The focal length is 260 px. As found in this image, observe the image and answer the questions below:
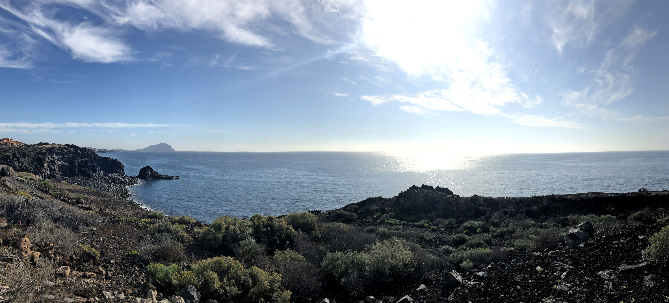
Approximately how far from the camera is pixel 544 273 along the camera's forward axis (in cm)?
734

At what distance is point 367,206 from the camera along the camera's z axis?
26777 mm

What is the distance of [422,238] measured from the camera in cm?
1592

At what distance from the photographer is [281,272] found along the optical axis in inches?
345

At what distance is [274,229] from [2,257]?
9293mm

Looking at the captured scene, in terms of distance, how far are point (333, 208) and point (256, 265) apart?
28138 millimetres

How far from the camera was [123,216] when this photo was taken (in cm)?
1924

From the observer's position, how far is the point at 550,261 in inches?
319

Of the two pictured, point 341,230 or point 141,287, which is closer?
point 141,287

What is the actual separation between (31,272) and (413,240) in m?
14.5

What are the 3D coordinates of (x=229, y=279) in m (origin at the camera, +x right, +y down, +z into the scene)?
(-3.13, 3.85, 7.83)

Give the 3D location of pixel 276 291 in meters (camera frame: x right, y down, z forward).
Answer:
(-1.70, 4.12, 7.64)

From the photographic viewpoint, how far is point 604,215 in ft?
55.6

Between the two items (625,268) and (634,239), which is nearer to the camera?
(625,268)

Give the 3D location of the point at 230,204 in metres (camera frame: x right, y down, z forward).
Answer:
(-15.52, 7.99, 38.98)

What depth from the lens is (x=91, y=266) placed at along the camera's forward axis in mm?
7851

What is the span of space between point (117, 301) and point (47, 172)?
6833 centimetres

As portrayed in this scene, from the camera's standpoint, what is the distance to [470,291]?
24.2 feet

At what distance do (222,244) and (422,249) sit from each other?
9357 millimetres

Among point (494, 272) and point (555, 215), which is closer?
point (494, 272)

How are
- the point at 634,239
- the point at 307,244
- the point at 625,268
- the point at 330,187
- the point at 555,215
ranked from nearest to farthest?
the point at 625,268 < the point at 634,239 < the point at 307,244 < the point at 555,215 < the point at 330,187

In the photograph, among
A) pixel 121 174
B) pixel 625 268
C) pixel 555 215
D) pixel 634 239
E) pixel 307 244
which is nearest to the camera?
pixel 625 268

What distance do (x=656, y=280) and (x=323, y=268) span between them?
8.46 m
